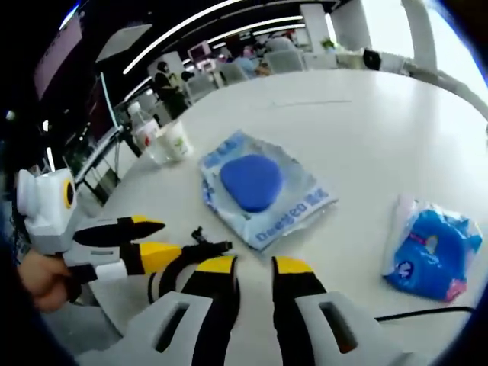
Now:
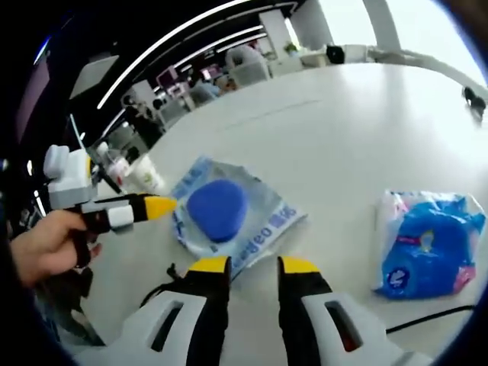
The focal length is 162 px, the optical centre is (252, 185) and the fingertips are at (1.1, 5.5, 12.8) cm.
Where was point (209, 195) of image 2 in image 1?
[244, 168]
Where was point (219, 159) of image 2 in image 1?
[256, 136]
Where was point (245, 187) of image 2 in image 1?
[282, 165]
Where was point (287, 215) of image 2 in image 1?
[320, 196]
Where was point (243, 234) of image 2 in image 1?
[278, 207]
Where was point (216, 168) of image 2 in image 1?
[253, 143]
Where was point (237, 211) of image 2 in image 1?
[272, 186]
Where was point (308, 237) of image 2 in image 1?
[335, 219]
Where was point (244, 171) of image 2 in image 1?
[282, 151]
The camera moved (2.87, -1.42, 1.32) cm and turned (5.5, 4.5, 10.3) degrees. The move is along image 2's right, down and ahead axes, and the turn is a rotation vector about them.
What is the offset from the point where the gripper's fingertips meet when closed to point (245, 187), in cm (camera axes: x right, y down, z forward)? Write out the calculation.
Same point in image 1: (282, 165)
Lens distortion: small
Without the rotation = (282, 165) rotated by (-5.5, -4.5, -10.3) degrees = (266, 177)
Shift in x = 266 - 245 = 21 px
Pixels from centre = 266 - 252 = 14 px
Depth = (focal length × move right - pixels from centre × move ahead) / shift = (162 × 2.87 - 14 × 1.32) / 21 = (464.94 - 18.48) / 21 = 446.46 / 21 = 21.3 cm
Right of the camera = (x - centre x) × depth / focal length = (245 - 252) × 21.3 / 162 = -0.9 cm
Down from the camera = (y - centre y) × depth / focal length = (187 - 185) × 21.3 / 162 = 0.3 cm
Offset = (right, down, depth) - fingertips = (-0.9, 0.3, 21.3) - (1.1, 5.5, 12.8) = (-2.0, -5.2, 8.5) cm
Would closing now pinch that exact spot? no
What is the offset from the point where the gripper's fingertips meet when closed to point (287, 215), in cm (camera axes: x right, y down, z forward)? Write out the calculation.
Same point in image 1: (320, 196)
Lens distortion: too large to triangulate
Depth by eye ≈ 15.1 cm
Right of the camera = (x - centre x) × depth / focal length = (287 - 252) × 15.1 / 162 = 3.3 cm
Down from the camera = (y - centre y) × depth / focal length = (215 - 185) × 15.1 / 162 = 2.8 cm
Offset = (right, down, depth) - fingertips = (3.3, 2.8, 15.1) - (1.1, 5.5, 12.8) = (2.2, -2.7, 2.3) cm
Would closing now pinch that exact spot? no
